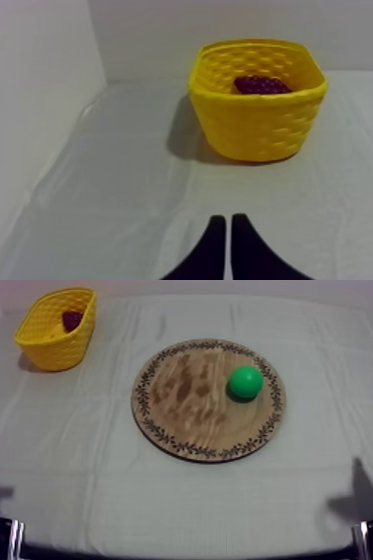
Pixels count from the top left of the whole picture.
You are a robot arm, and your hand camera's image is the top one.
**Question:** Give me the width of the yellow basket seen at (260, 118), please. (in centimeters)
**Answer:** 17.4 cm

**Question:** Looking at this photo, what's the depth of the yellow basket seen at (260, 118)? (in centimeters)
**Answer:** 37.3 cm

